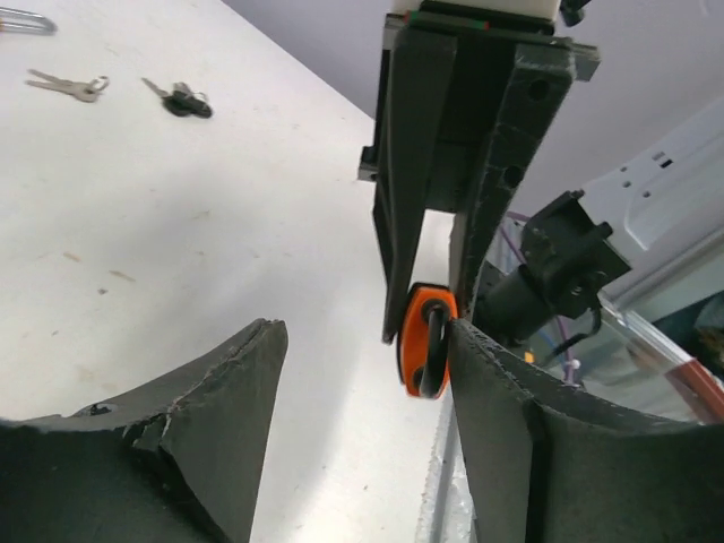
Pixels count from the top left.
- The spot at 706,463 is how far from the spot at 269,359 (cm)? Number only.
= 10.8
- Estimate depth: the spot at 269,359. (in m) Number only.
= 0.130
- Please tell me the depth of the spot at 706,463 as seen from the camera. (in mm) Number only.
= 39
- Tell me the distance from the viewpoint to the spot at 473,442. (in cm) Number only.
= 10.8
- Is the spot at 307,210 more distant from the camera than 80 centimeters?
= no
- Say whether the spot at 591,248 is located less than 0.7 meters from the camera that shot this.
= yes
